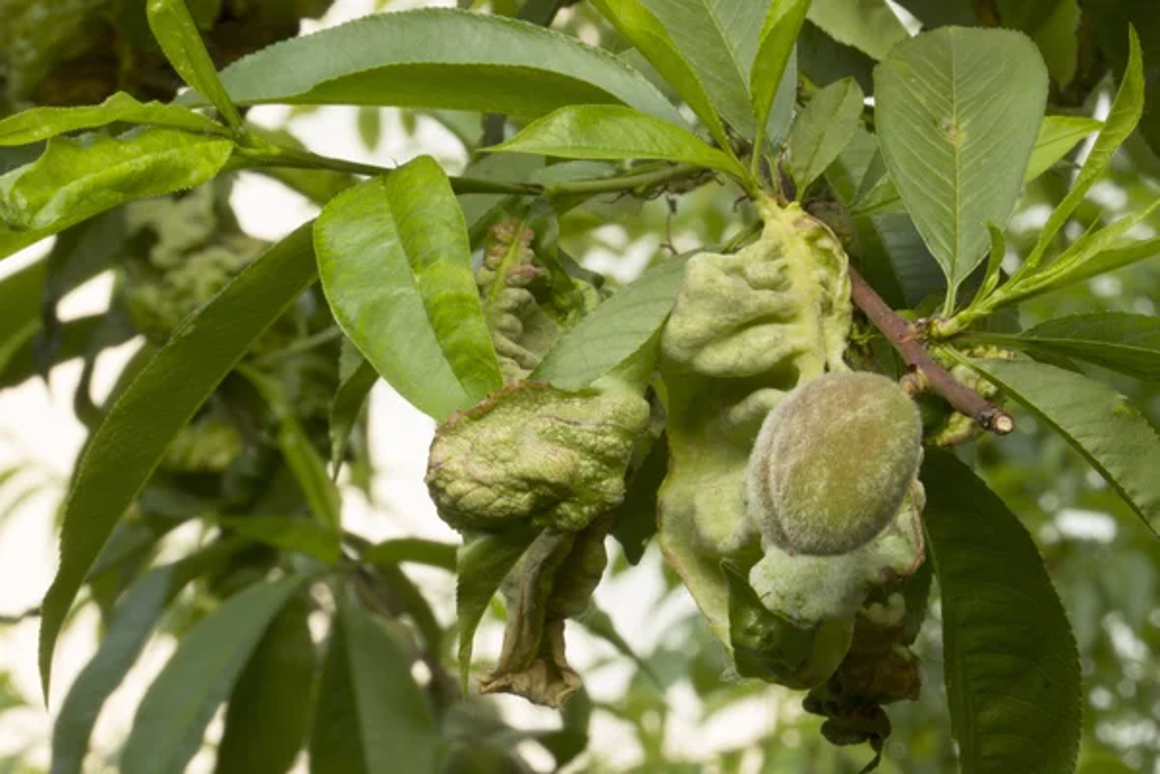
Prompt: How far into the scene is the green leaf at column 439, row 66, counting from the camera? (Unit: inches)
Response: 19.7 inches

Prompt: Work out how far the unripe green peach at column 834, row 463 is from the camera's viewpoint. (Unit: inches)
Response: 16.5 inches

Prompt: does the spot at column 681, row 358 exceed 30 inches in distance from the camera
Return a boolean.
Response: false

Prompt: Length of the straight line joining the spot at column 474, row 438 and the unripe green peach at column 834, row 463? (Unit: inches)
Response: 2.7 inches

